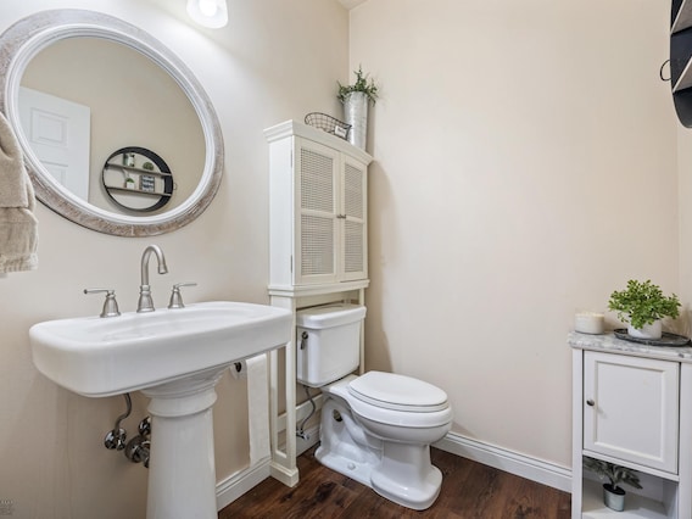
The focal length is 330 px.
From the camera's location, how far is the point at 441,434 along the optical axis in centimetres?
143

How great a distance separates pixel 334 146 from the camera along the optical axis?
176cm

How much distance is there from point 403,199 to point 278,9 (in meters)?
1.22

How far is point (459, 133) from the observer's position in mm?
1839

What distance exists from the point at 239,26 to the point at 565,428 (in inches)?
94.1

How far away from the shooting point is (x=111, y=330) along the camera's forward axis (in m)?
0.96

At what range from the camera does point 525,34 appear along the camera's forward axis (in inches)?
65.8

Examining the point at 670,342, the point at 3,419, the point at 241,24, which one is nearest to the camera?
the point at 3,419

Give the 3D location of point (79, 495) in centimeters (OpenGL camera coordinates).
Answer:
(-84, -74, -101)

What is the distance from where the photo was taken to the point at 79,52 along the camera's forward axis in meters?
1.05

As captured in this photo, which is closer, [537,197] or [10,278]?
[10,278]

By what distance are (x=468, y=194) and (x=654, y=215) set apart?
0.74 m

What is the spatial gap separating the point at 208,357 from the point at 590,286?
5.25 ft

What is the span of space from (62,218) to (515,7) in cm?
216

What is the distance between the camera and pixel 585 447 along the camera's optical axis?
1322 mm

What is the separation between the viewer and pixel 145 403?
3.89 ft

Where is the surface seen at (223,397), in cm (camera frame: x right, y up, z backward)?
(-54, -61, -144)

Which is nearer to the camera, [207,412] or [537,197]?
[207,412]

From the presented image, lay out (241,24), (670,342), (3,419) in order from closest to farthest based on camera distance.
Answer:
(3,419), (670,342), (241,24)

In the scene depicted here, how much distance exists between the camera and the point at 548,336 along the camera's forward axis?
1.62 metres

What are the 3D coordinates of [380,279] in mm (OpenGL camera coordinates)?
(213, -126, -2106)

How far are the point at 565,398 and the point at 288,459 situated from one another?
132 centimetres
